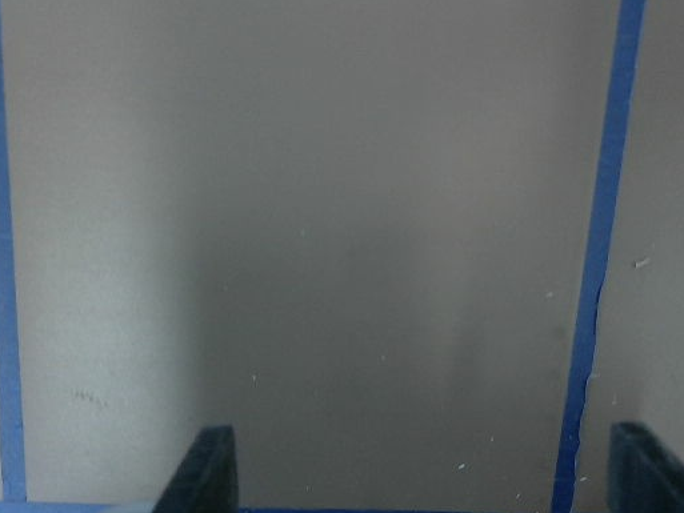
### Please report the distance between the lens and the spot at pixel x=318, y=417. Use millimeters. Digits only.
268

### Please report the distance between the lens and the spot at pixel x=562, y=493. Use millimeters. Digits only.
273

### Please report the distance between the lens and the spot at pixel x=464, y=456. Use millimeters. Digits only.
270

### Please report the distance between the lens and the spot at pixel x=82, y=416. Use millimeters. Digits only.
268

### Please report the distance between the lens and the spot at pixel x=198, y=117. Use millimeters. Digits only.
249

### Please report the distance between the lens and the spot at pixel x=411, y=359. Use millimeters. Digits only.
263

